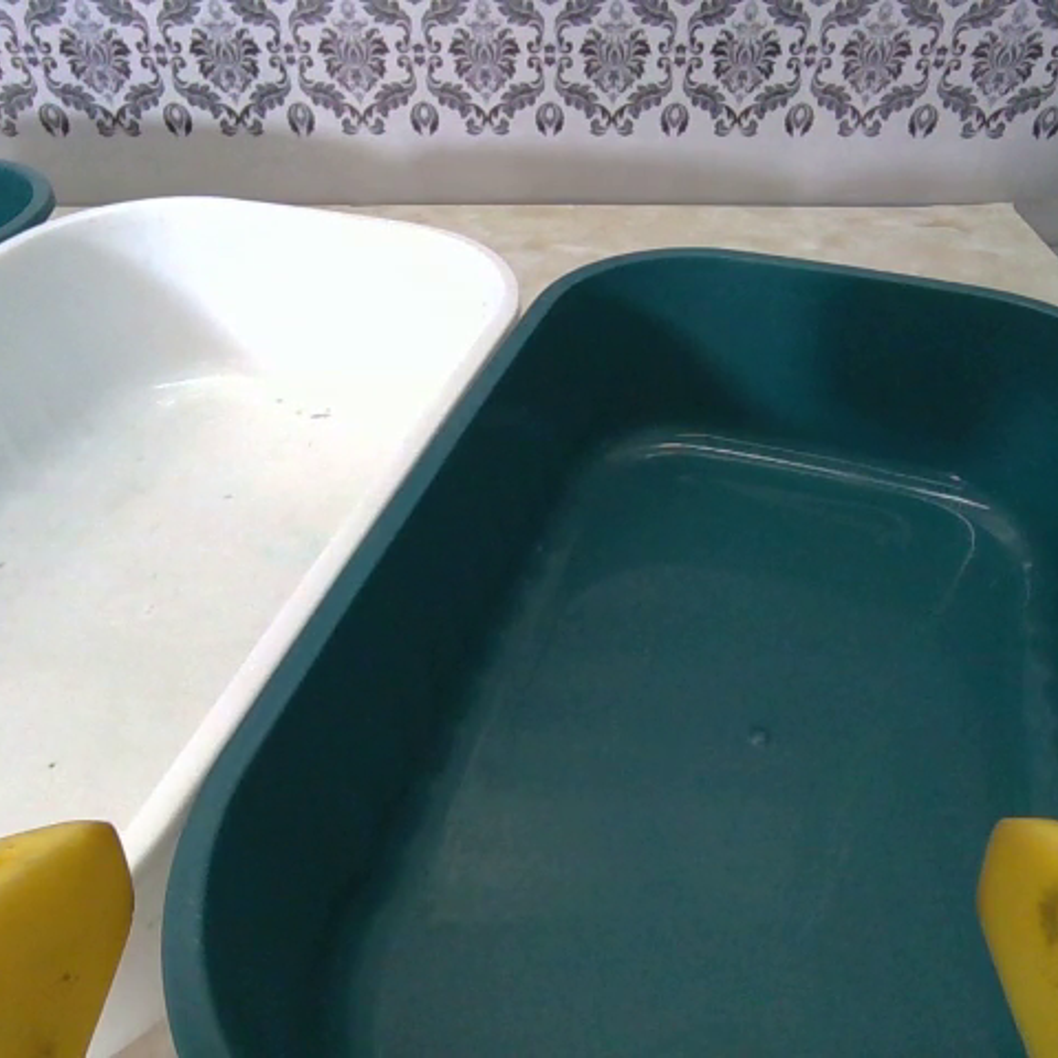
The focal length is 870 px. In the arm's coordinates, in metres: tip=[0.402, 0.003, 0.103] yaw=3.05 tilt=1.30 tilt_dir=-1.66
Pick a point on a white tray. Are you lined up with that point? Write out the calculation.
White tray: at (113, 441)
Where the gripper would land if lowered vertically: below the image
Offset right in the image ≈ -0.150 m
Offset up in the image ≈ 0.193 m
Image right, in the arm's axes = (cos(yaw), sin(yaw)) = (cos(3.05), sin(3.05)) = (-0.996, 0.091)
Image up, in the arm's axes = (-sin(yaw), cos(yaw)) = (-0.091, -0.996)
Move = offset right · image right + offset up · image up = -0.150 · (-0.996, 0.091) + 0.193 · (-0.091, -0.996) = (0.132, -0.206) m
New position = tip + move = (0.402, 0.003) + (0.132, -0.206) = (0.534, -0.203) m
Length of the move = √(0.132² + (-0.206)²) = 0.245 m
Lined up (within 0.02 m)? 0.245 ≥ 0.02, so no
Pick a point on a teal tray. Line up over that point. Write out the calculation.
Teal tray: at (774, 662)
Where the gripper would land if lowered vertically: below the image
Offset right in the image ≈ 0.055 m
Offset up in the image ≈ 0.098 m
Image right, in the arm's axes = (cos(yaw), sin(yaw)) = (cos(3.05), sin(3.05)) = (-0.996, 0.091)
Image up, in the arm's axes = (-sin(yaw), cos(yaw)) = (-0.091, -0.996)
Move = offset right · image right + offset up · image up = 0.055 · (-0.996, 0.091) + 0.098 · (-0.091, -0.996) = (-0.064, -0.093) m
New position = tip + move = (0.402, 0.003) + (-0.064, -0.093) = (0.338, -0.090) m
Length of the move = √((-0.064)² + (-0.093)²) = 0.113 m
Already lined up (within 0.02 m)? 0.113 ≥ 0.02, so no
